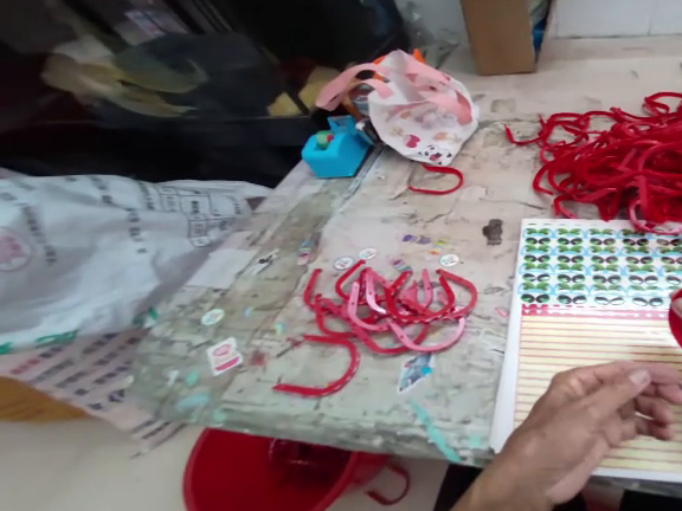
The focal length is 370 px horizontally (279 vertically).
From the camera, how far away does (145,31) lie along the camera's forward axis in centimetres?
345.9

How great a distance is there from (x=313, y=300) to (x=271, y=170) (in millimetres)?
660

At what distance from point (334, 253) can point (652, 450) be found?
18.38 inches

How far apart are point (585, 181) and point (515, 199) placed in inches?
4.43

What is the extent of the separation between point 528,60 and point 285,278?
2.555ft

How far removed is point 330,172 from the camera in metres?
0.69

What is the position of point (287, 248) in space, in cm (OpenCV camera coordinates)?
(-6.8, -1.6, 62.9)

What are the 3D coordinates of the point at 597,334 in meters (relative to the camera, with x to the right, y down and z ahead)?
(0.247, 0.115, 0.328)

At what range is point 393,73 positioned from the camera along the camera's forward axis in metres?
0.63

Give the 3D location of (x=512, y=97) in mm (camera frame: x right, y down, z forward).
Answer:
(339, -456, 702)

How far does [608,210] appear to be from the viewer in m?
0.41

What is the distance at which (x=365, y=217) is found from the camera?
0.61 m

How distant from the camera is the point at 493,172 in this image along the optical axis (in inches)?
22.24

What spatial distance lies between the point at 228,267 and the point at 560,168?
20.50 inches

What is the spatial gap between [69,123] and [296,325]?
1.23m

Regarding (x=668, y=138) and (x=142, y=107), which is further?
(x=142, y=107)

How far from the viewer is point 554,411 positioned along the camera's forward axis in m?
0.22

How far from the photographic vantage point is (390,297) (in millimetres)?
461

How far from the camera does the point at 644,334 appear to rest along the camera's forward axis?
30.4cm
